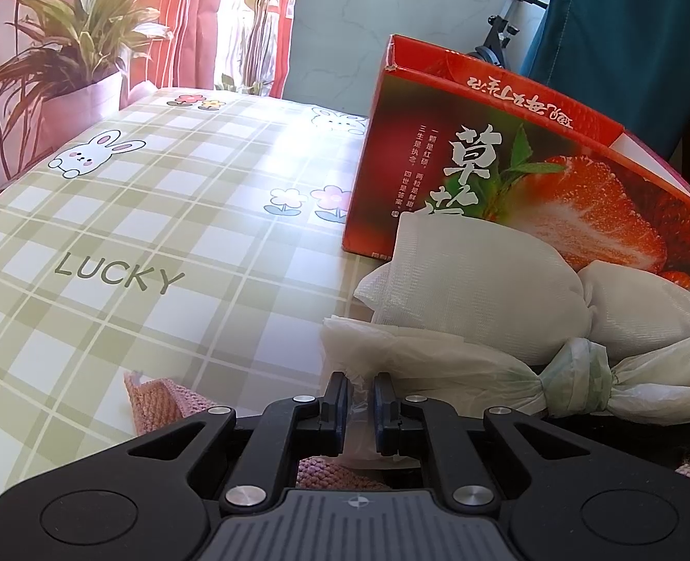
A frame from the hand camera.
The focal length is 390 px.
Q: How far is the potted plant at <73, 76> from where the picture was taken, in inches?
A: 11.8 inches.
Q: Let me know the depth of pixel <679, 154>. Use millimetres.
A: 551 millimetres.
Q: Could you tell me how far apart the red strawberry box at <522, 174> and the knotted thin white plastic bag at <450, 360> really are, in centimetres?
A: 12.8 centimetres.
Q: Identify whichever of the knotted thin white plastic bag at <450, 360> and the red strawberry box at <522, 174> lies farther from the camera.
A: The red strawberry box.
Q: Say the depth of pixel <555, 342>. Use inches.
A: 6.7 inches.
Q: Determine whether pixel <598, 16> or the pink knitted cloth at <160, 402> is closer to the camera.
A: The pink knitted cloth at <160, 402>.
